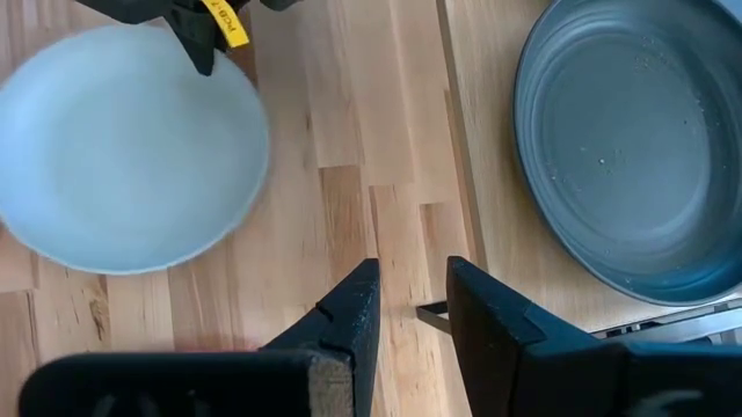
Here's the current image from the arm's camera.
How far must the end effector travel sideways and vertically to aim directly at the dark grey plate at pixel (630,82)?

right by 145 millimeters; up by 48 millimeters

Say the depth of the dark grey plate at pixel (630,82).

230 millimeters

